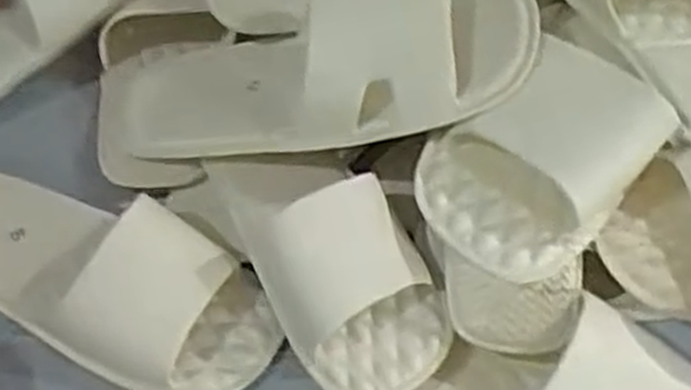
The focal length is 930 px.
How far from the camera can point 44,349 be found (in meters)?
0.546

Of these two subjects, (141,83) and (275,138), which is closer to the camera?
(275,138)

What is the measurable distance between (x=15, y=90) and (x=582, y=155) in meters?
0.383

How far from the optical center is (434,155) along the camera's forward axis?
1.849 feet

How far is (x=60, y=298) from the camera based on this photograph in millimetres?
539

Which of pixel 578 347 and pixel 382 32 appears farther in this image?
pixel 382 32

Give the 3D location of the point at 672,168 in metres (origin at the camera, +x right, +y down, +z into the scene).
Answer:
(0.196, -0.016, 0.565)

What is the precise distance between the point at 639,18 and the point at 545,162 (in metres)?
0.141

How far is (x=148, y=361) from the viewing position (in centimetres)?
52.7

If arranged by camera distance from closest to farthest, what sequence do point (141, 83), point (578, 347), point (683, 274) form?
point (578, 347) < point (683, 274) < point (141, 83)

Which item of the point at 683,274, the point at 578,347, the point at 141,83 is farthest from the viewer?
the point at 141,83

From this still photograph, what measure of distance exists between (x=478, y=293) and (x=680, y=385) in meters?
0.118

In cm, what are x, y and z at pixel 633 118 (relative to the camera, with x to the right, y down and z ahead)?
(16.4, -4.4, 53.4)

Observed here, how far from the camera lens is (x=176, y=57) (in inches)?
25.44

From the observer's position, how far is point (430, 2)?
59.1 centimetres

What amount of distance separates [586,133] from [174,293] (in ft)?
0.835

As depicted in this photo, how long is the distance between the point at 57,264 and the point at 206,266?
0.094 m

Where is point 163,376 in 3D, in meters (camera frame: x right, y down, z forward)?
(-0.103, 0.103, 0.528)

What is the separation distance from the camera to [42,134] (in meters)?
0.629

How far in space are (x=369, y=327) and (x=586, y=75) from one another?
193mm

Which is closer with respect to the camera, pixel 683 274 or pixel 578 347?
pixel 578 347

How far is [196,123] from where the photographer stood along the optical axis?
0.590 metres

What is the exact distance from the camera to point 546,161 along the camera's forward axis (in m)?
0.548
